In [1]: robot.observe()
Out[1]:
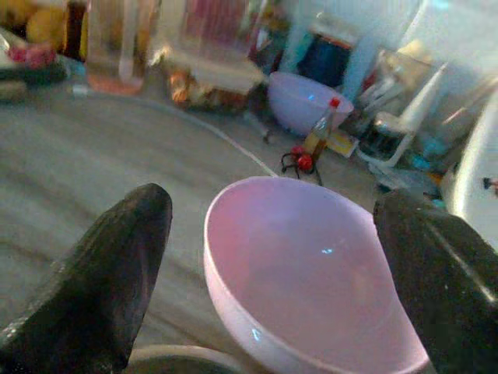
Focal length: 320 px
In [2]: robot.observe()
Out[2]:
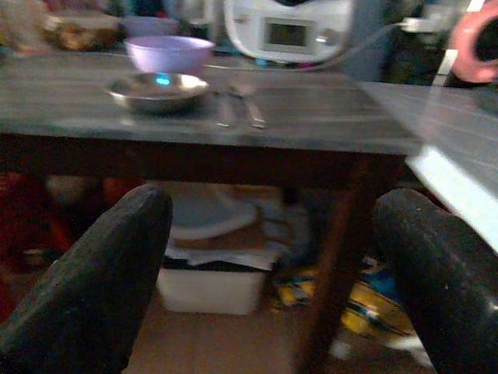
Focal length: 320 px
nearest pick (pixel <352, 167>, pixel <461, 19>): Pixel <352, 167>.
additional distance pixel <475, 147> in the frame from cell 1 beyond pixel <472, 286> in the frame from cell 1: 0.226 m.
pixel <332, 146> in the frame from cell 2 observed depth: 0.380 m.
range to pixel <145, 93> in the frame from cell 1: 0.451 m.
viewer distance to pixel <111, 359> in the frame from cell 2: 0.066 m.
